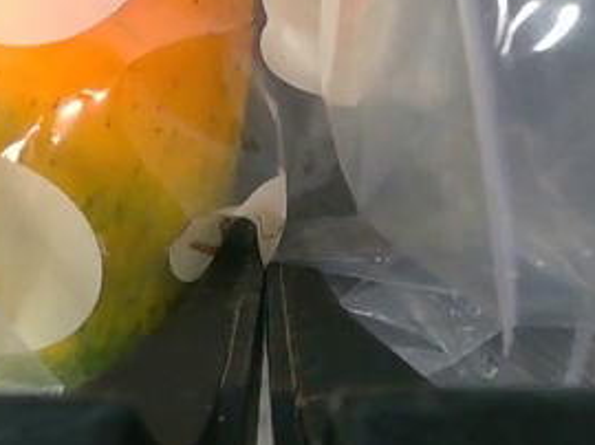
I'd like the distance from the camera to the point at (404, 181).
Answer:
14 centimeters.
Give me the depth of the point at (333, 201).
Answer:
14 centimeters.
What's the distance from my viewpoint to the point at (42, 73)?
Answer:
10 centimeters.
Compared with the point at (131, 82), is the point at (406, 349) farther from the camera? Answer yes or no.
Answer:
Yes.
